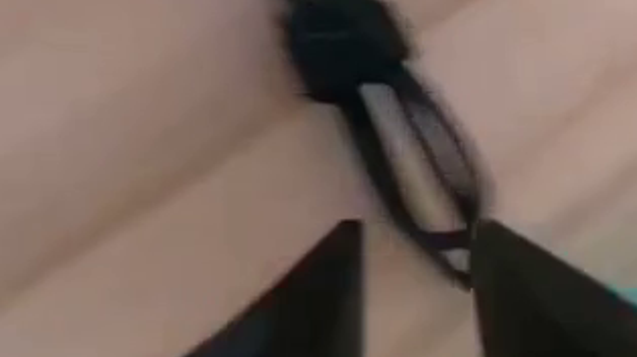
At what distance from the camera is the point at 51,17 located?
12.1cm

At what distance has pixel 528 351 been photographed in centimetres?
8.0

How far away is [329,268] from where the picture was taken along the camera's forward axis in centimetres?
8.6

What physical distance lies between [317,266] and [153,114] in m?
0.056

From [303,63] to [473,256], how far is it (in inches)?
1.74

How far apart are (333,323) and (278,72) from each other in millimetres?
71

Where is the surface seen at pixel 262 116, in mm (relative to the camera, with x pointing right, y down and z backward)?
(-11, -12, -131)

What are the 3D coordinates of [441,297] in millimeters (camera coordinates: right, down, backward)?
(27, 26, -143)

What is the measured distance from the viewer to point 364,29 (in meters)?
0.111

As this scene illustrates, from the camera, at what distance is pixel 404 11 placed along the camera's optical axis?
134 millimetres

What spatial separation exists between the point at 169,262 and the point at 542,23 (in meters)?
0.094

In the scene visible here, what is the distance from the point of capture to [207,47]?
0.127m

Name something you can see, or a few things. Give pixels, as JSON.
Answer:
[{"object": "black bundled USB cable", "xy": [327, 35]}]

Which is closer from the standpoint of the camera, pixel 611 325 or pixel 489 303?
pixel 611 325

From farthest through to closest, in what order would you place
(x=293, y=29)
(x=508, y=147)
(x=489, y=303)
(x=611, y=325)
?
(x=508, y=147) > (x=293, y=29) > (x=489, y=303) > (x=611, y=325)

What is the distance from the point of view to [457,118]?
14.0 cm

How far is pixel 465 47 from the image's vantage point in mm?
138

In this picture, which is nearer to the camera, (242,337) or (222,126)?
(242,337)
